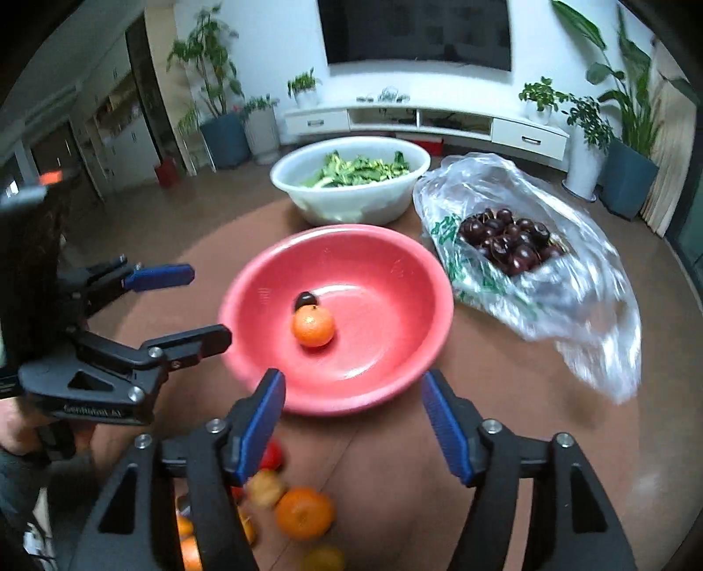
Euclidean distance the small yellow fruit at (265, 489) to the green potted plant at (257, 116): 2318 millimeters
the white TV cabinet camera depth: 1388 millimeters
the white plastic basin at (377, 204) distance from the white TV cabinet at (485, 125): 1782 millimeters
